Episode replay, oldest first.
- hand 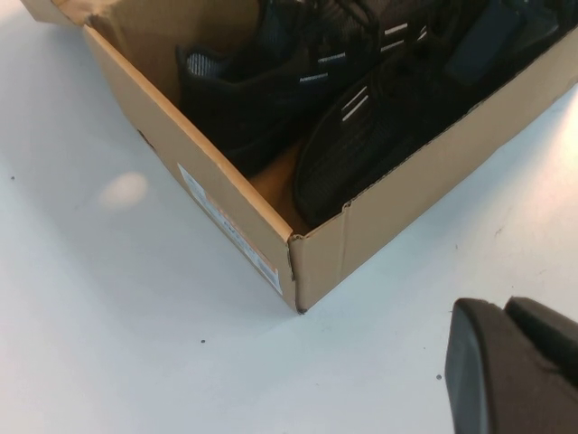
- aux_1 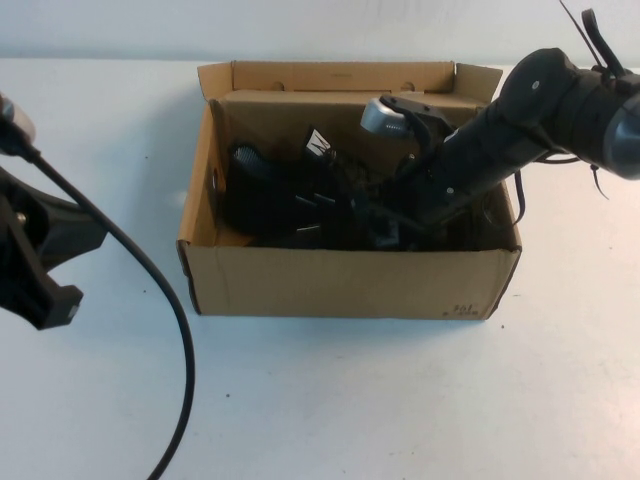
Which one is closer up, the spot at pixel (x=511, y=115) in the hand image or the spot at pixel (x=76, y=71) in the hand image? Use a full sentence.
Checking the spot at pixel (x=511, y=115) in the hand image against the spot at pixel (x=76, y=71) in the hand image, the one with less depth is the spot at pixel (x=511, y=115) in the hand image.
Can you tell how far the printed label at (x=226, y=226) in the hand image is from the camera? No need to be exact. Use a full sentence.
The camera's distance to the printed label at (x=226, y=226) in the hand image comes out to 384 millimetres.
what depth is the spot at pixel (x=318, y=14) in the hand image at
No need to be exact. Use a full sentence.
The spot at pixel (x=318, y=14) in the hand image sits 386 millimetres from the camera.
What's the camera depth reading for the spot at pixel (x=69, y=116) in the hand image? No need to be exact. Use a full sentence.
The depth of the spot at pixel (x=69, y=116) in the hand image is 485 millimetres.
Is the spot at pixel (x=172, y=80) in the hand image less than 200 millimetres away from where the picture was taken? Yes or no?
no
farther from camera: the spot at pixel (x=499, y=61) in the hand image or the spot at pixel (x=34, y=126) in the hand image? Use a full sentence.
Of the spot at pixel (x=499, y=61) in the hand image and the spot at pixel (x=34, y=126) in the hand image, the camera is farther from the spot at pixel (x=34, y=126) in the hand image.
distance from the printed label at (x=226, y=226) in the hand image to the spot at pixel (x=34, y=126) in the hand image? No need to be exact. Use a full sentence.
The real-world distance between the printed label at (x=226, y=226) in the hand image and the spot at pixel (x=34, y=126) in the hand image is approximately 221 millimetres.
